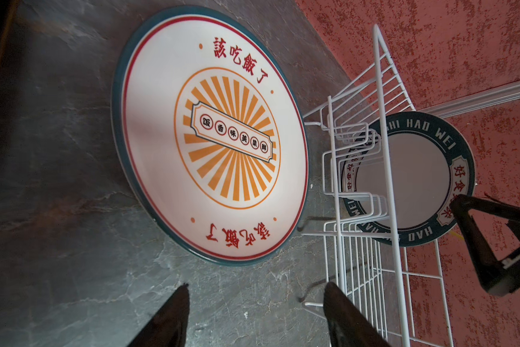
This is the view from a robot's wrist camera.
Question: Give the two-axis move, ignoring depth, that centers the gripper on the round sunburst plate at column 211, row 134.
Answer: Approximately 1.5 inches to the left and 1.6 inches up.

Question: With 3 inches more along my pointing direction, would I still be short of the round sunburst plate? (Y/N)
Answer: Y.

